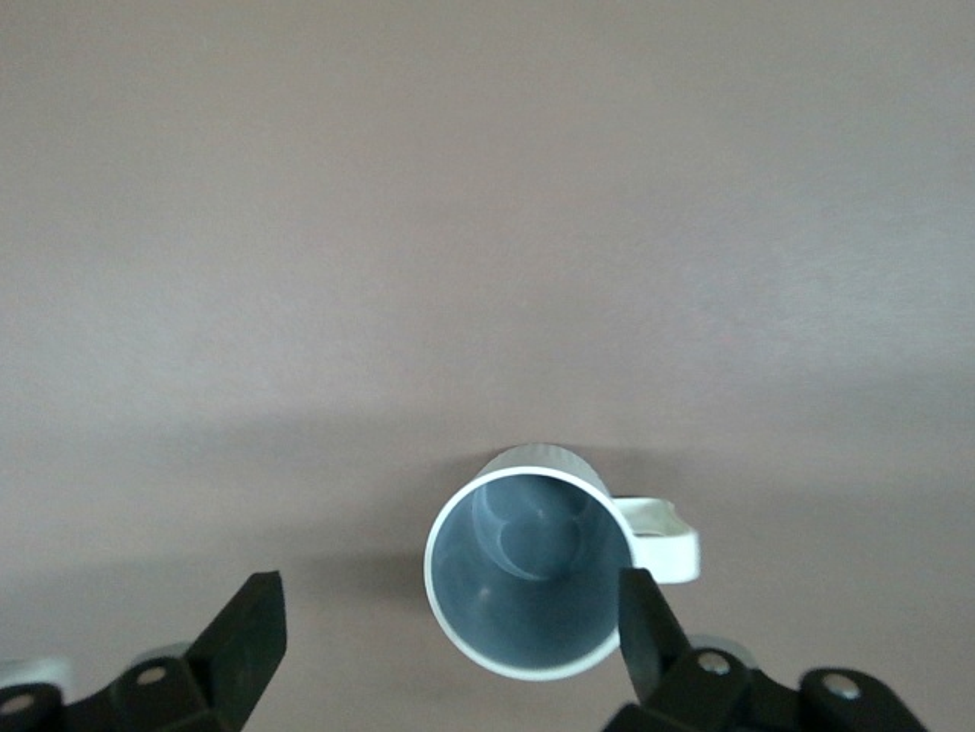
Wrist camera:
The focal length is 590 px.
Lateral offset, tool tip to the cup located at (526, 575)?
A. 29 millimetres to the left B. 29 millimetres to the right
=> B
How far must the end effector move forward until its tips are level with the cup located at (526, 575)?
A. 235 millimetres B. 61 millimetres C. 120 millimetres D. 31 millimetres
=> C
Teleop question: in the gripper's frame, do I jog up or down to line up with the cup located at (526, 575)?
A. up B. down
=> B
